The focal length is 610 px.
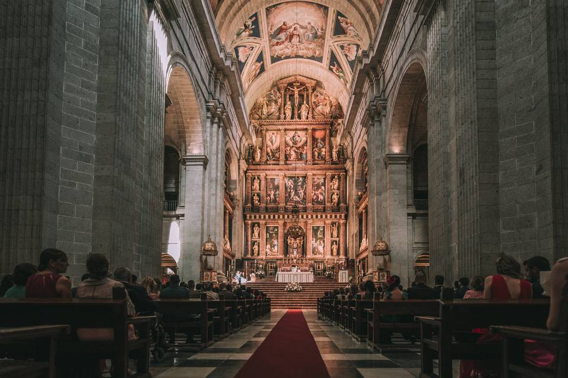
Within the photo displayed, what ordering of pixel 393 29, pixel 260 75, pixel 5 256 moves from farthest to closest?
pixel 260 75 → pixel 393 29 → pixel 5 256

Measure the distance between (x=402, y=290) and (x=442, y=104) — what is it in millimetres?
4605

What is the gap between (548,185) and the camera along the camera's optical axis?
30.6ft

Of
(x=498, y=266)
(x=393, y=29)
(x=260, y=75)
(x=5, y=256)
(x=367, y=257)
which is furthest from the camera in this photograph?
(x=260, y=75)

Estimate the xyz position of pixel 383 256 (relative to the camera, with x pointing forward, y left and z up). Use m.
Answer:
(22.92, -3.75, -2.56)

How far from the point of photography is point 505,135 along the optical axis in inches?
427

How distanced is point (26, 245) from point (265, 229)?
29482mm

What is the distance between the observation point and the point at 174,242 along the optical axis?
2323 centimetres

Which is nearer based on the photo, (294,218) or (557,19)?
(557,19)

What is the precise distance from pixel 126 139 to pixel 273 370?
647 centimetres

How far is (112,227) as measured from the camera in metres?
10.8

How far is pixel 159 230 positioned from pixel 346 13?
18406 millimetres

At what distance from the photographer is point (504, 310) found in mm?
4520

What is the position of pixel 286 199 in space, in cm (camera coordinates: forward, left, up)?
(3897, -13, -67)

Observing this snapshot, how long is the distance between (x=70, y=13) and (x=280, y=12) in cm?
2174

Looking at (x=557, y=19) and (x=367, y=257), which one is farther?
(x=367, y=257)

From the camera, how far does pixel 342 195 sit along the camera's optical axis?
38500mm

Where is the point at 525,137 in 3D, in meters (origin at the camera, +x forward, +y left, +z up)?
(10.43, -4.16, 0.89)

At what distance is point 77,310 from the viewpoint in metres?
4.64

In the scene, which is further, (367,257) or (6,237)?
(367,257)

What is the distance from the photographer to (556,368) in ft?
10.6

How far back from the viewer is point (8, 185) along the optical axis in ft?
29.6

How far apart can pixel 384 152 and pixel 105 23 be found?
14152 mm
